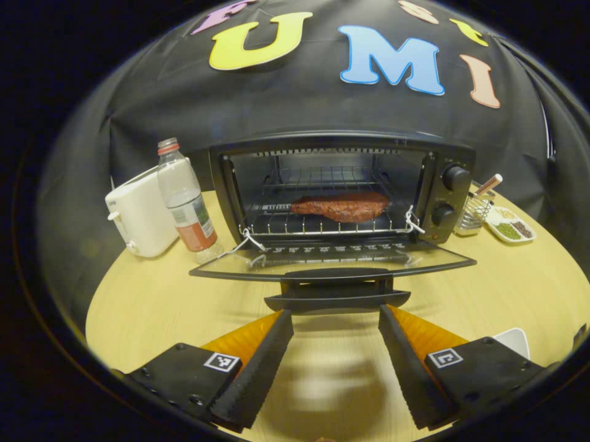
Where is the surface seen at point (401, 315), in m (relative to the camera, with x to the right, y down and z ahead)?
(0.070, 0.076, 0.107)

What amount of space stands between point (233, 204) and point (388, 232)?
0.247 metres

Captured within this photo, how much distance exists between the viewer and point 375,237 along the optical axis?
296 millimetres

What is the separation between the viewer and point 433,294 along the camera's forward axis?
20.4 cm

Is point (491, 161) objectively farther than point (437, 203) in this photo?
Yes

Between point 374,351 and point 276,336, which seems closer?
point 276,336

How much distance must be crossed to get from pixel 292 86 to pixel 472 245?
0.644 metres

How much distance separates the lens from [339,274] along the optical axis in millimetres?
138

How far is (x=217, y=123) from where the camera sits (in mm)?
509

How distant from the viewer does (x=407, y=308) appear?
197 millimetres

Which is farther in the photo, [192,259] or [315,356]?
[192,259]

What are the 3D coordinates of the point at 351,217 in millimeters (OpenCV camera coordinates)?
(94, -8, 321)

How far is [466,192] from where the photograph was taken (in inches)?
8.08

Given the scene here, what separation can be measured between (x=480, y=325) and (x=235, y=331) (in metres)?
0.289

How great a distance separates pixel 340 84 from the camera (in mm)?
426

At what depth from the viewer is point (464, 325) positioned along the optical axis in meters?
0.144

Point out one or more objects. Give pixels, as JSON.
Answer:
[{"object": "oven", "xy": [342, 184]}]

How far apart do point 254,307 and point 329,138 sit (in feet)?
0.843
